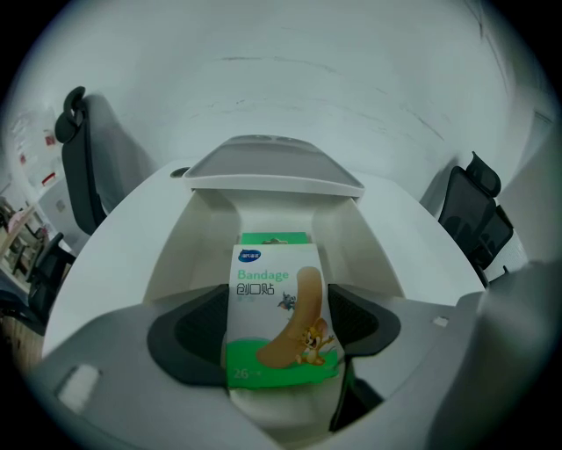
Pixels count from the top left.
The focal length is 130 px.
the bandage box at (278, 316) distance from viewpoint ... 7.7 cm.
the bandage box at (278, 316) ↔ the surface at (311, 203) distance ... 14.1 cm.
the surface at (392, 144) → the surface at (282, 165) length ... 55.8 cm.
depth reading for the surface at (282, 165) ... 14.5 cm.
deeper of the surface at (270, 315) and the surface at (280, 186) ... The surface at (280, 186).
